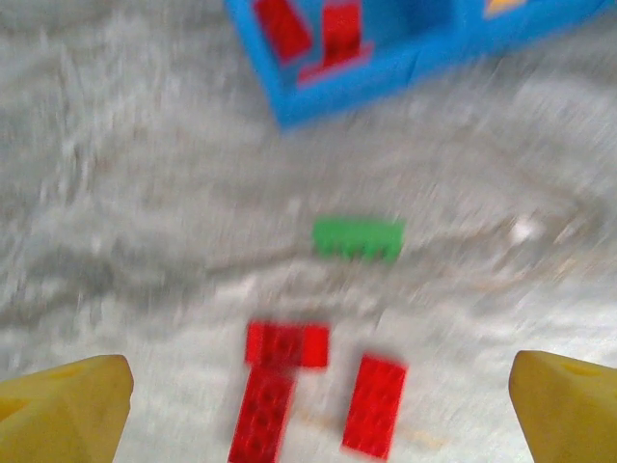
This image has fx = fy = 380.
Operator: Tell me the distance from the camera to the loose green lego seen at [358, 238].
Robot: 268 millimetres.
Operator: Find the difference in distance from the camera, pixel [41, 238] versus pixel [568, 194].
Robot: 53 millimetres.
Operator: How far does pixel [161, 158] lie from the point of view of this shot?
Robot: 342 millimetres.
Operator: From this vantage point, how far off is pixel [214, 433]?
Robot: 279 millimetres.
Operator: Of pixel [377, 203] and pixel [89, 126], which sits deeper in the scene?
Robot: Pixel [89, 126].
